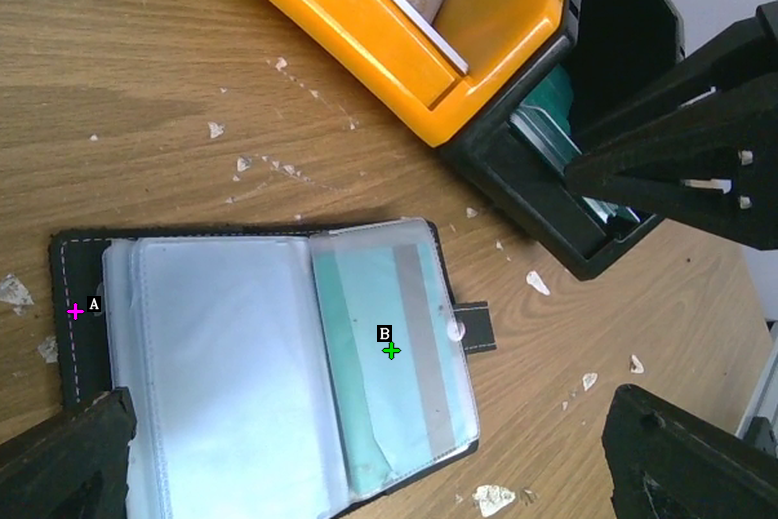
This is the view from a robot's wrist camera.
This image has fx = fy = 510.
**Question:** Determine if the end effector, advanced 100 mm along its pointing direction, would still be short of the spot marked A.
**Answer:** No

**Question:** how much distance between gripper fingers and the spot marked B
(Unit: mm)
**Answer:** Approx. 98 mm

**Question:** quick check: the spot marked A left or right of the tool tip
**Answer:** Left

